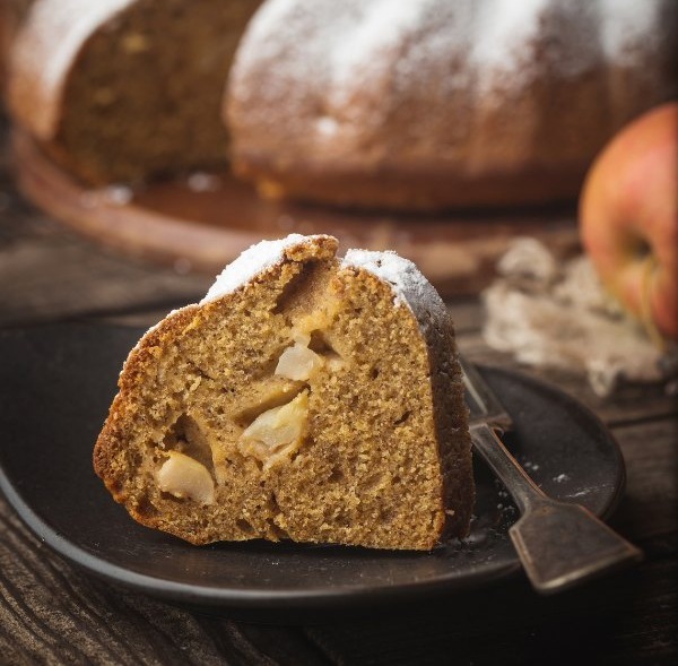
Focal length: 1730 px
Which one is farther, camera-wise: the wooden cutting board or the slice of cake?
The wooden cutting board.

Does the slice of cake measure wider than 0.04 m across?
Yes.

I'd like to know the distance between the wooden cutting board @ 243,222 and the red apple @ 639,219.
0.171 m.

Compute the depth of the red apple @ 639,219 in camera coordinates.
0.576 m.

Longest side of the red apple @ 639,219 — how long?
0.073 m.

